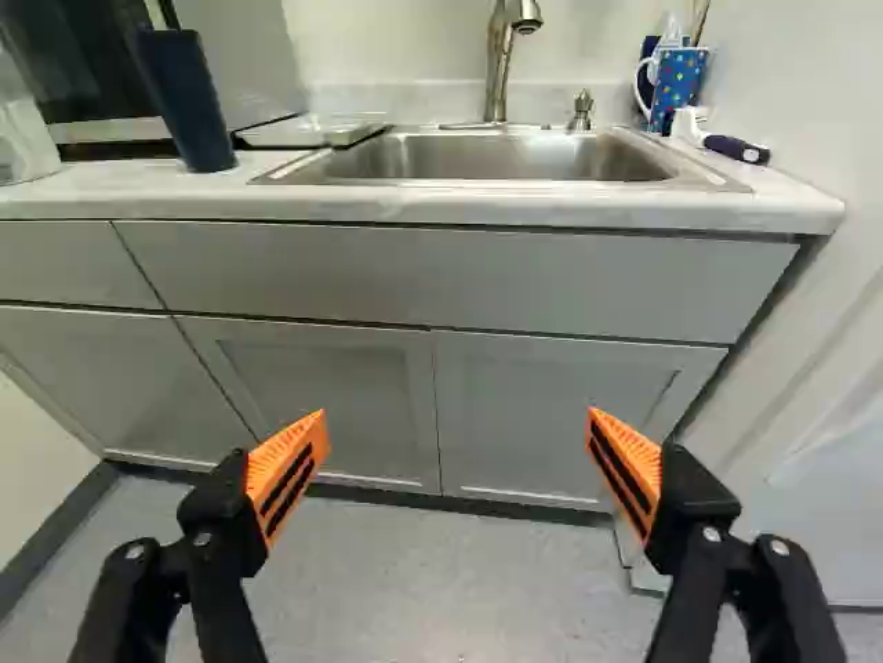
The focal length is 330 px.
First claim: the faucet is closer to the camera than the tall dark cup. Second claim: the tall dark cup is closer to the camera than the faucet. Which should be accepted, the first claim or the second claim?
the second claim
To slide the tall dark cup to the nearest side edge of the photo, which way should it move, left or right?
left
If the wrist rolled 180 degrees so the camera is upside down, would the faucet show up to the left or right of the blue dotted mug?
right
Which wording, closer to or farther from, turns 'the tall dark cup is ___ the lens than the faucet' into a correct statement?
closer to
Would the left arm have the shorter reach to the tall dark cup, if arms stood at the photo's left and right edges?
yes
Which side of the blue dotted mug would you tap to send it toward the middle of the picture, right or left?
right
